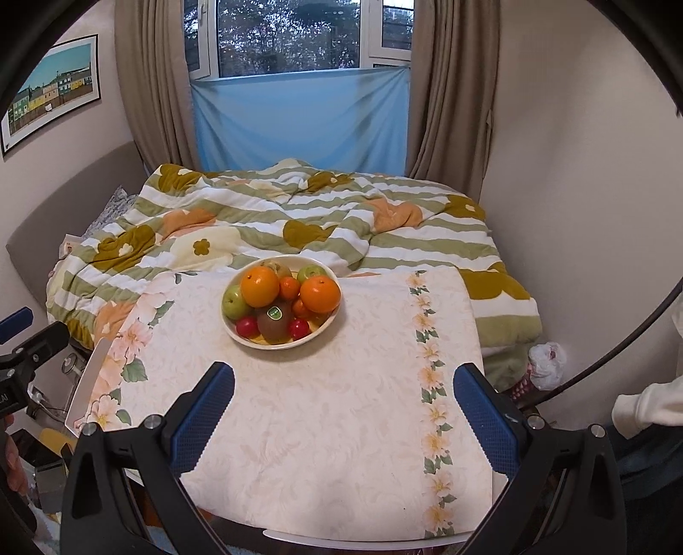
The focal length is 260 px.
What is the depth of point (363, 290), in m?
0.465
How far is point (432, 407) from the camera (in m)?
0.313
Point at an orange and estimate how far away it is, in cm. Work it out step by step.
Pixel: (259, 286)
Edges: (259, 266), (259, 307)
Size in pixels = 307 - 266 = 41 px
Physical size ~ 5.8 cm
Distance = focal length * physical size / size in pixels = 260 * 5.8 / 41 = 36.8 cm
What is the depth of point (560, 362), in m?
0.577
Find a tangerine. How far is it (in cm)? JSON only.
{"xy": [290, 286], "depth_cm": 38.3}
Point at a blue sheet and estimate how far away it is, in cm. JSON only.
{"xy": [345, 120], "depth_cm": 128.0}
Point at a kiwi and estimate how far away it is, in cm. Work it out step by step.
Pixel: (273, 319)
Edges: (257, 323), (291, 319)
Size in pixels = sqrt((291 - 257)**2 + (323 - 319)**2) = 34 px
Physical size ~ 5.0 cm
Distance = focal length * physical size / size in pixels = 260 * 5.0 / 34 = 38.2 cm
